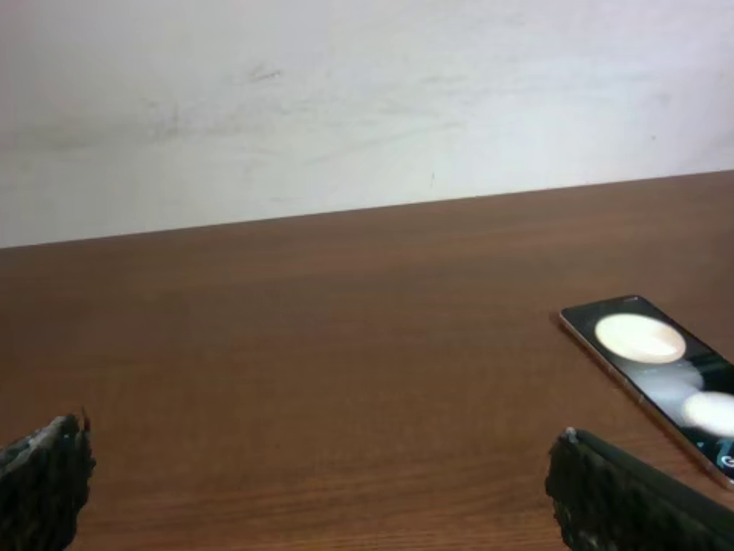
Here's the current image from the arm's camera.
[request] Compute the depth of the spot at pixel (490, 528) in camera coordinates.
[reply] 26.1 centimetres.
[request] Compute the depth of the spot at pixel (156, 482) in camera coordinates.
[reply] 29.4 centimetres.
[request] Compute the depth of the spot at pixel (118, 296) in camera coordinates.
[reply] 48.9 centimetres.
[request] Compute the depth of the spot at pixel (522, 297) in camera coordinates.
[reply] 43.9 centimetres.
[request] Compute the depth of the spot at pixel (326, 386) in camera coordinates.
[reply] 36.0 centimetres.
